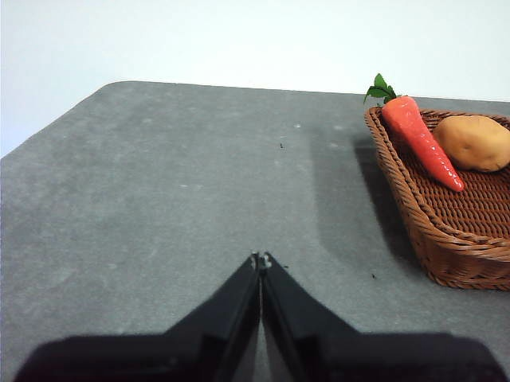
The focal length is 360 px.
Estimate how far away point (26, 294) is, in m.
0.266
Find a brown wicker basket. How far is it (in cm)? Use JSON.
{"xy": [468, 240], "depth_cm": 24.3}
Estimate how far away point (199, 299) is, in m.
0.271
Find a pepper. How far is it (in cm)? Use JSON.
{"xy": [401, 111], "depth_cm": 43.1}
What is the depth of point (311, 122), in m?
0.594
